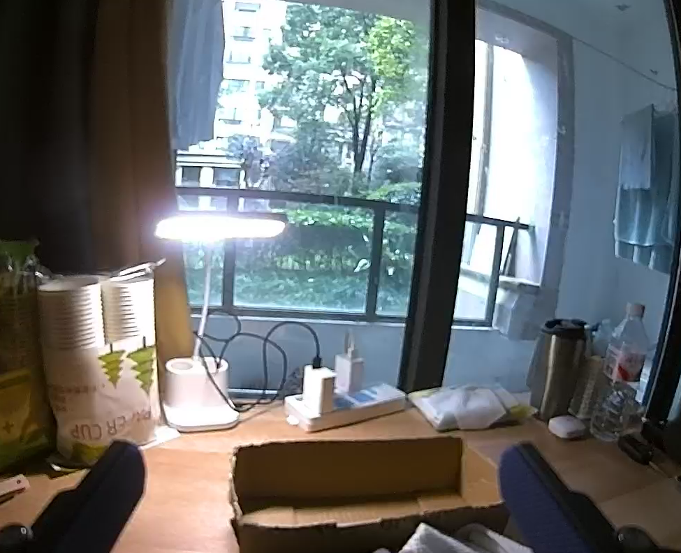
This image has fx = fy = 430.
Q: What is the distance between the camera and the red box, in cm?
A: Not in the image
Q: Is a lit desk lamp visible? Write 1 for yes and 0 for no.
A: 1
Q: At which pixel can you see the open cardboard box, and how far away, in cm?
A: column 350, row 476, 42.7 centimeters
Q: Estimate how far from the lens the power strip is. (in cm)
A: 62.0 centimeters
